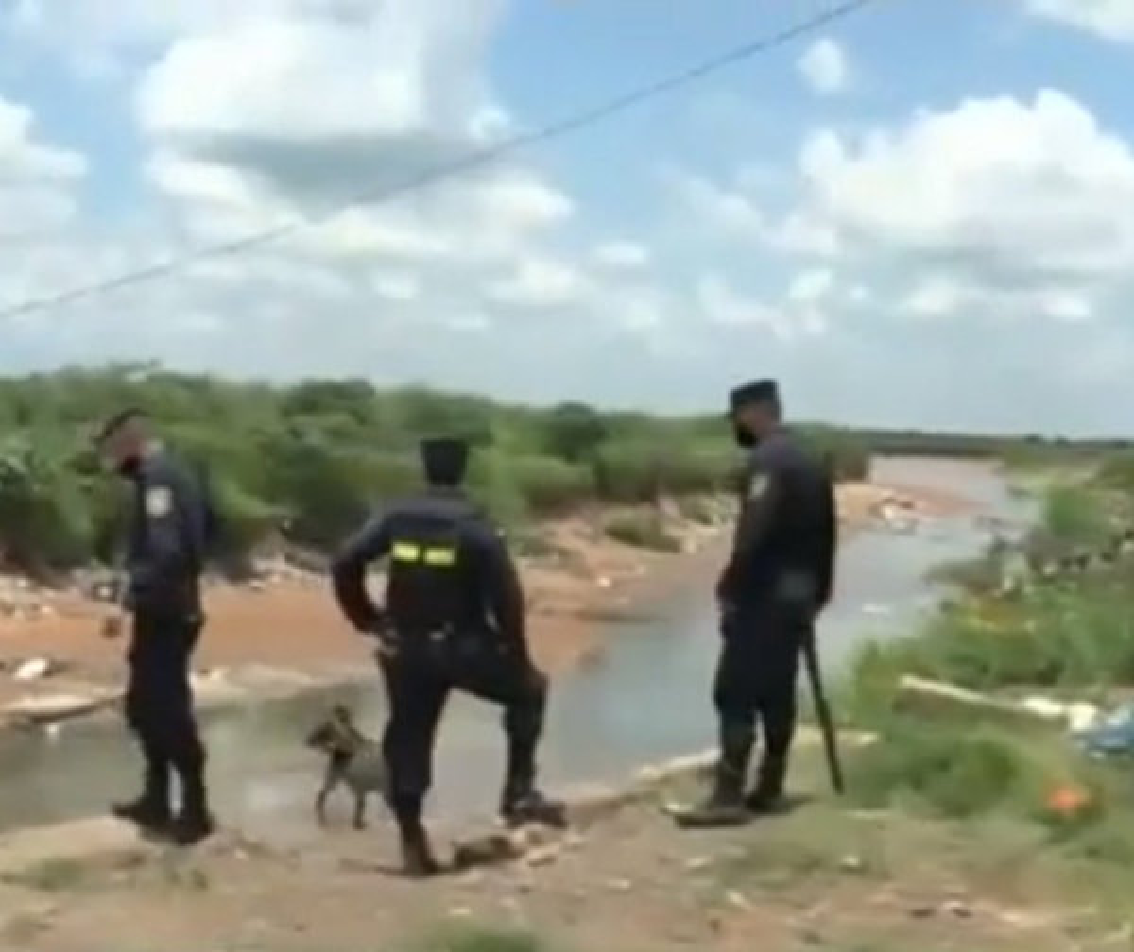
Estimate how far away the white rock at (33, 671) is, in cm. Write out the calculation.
Opposite edges: (12, 676), (52, 662)
Real span ~ 38.8 cm
Span in pixels = sqrt((52 - 12)**2 + (676 - 662)**2) = 42 px
Focal length ~ 2750 px
Depth = focal length * real span / span in pixels = 2750 * 38.8 / 42 = 2540.5 cm
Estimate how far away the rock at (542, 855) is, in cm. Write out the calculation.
Opposite edges: (522, 860), (561, 852)
Real span ~ 15.0 cm
Span in pixels = sqrt((561 - 522)**2 + (860 - 852)**2) = 40 px
Depth = focal length * real span / span in pixels = 2750 * 15.0 / 40 = 1031.2 cm
